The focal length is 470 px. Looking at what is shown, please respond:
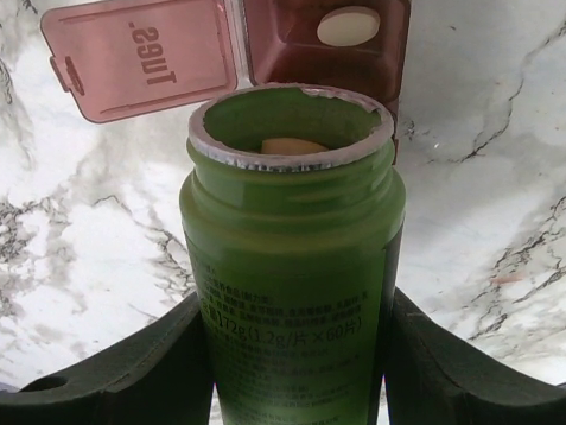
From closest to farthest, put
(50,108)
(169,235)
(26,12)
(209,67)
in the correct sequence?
(209,67) → (26,12) → (50,108) → (169,235)

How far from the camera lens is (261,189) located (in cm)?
8.3

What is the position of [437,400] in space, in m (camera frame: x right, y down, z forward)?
(0.021, 0.025, 0.059)

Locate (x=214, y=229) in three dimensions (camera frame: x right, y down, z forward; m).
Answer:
(-0.013, 0.003, 0.091)

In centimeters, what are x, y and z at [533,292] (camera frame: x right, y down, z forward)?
(10.6, 3.4, 18.7)

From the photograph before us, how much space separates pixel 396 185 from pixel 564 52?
0.063 m

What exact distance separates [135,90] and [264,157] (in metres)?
0.051

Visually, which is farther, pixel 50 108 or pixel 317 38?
pixel 50 108

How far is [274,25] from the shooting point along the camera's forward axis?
11.5 centimetres

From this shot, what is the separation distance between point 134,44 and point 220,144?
41 millimetres

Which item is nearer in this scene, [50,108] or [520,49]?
[520,49]

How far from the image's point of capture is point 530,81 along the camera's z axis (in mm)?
123

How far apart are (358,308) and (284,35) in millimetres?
70

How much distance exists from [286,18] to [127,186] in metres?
0.115

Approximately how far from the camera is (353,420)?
0.118 metres

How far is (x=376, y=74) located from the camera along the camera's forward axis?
0.124 meters

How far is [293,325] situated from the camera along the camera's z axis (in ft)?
0.312

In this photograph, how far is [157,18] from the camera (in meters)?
0.105

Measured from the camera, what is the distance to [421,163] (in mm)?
153

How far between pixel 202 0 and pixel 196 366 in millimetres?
81

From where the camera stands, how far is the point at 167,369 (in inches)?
3.46

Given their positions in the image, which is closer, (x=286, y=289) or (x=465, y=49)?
(x=286, y=289)

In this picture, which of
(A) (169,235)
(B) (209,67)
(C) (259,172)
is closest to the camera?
(C) (259,172)
